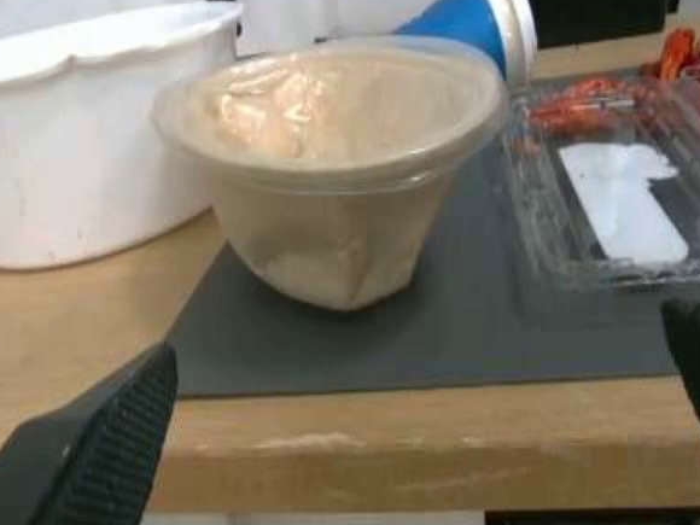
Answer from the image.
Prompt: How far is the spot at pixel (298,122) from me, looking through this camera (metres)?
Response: Around 0.352 m.

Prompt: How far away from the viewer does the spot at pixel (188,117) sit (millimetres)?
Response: I'd say 306 mm.

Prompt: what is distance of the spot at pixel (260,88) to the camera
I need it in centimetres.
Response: Depth: 35.9 cm.

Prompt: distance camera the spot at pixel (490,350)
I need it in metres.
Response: 0.231 m.

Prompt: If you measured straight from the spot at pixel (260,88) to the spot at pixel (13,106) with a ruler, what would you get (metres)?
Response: About 0.132 m apart.

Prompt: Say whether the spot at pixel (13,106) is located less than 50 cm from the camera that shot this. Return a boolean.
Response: True

